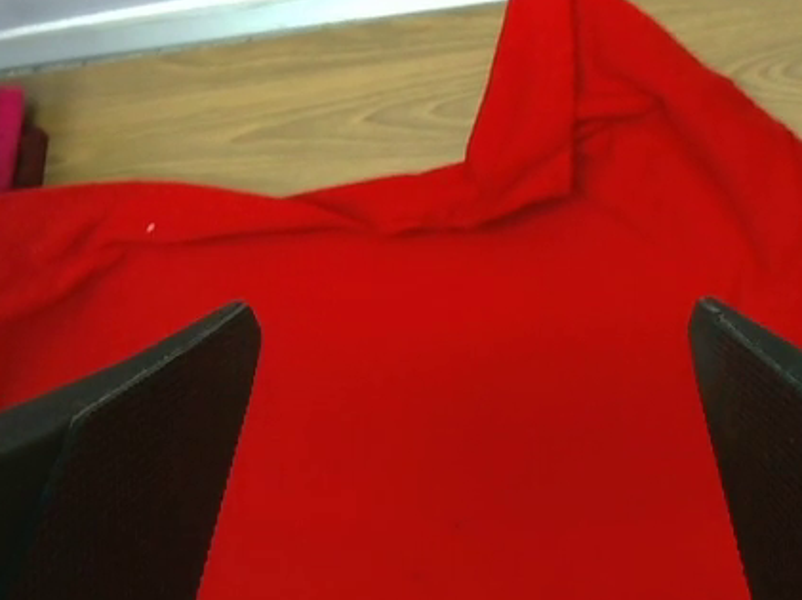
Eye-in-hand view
Is 500 millimeters more than the distance from the fingertips to the red cloth seen at (475,480)?
a. Yes
b. No
a.
